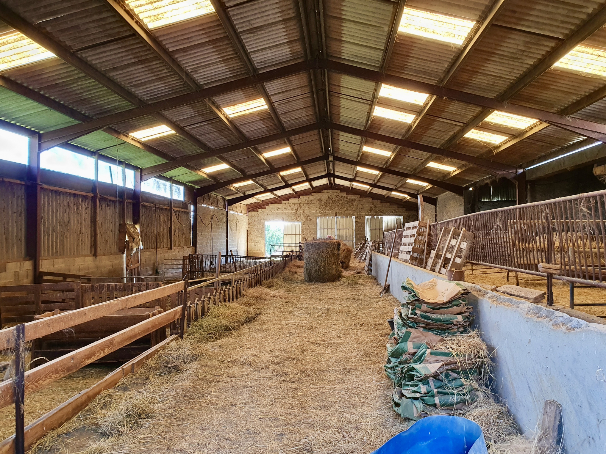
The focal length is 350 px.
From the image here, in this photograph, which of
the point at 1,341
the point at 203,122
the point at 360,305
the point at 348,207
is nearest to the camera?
the point at 1,341

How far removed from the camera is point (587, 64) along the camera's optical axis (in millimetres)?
6810

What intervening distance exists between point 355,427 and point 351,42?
26.2ft

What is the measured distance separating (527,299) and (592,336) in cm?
149

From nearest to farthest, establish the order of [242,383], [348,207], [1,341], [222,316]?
[1,341] → [242,383] → [222,316] → [348,207]

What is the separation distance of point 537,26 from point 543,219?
4.12 metres

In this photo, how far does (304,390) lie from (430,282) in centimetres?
218

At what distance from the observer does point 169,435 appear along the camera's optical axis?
2905 millimetres

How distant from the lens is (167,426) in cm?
304

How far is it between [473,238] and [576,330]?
4.07 metres

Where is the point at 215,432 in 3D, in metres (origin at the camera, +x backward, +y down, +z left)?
(-2.95, 1.73, 0.74)

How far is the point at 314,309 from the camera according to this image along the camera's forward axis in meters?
7.93

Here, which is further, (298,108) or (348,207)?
(348,207)

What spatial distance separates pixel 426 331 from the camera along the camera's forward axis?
3.76 m

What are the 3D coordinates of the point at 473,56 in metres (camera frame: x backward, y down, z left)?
(-7.47, -3.60, -3.60)

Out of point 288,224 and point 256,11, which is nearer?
point 256,11

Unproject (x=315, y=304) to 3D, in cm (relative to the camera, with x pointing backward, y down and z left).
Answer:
(-858, 188, -30)

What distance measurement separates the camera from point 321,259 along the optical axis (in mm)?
12485

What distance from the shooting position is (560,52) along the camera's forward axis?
6.51 m

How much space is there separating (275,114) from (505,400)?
11.2m

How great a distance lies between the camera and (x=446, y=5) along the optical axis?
20.3 feet

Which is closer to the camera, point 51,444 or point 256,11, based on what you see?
point 51,444

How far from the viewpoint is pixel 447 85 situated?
29.1 feet
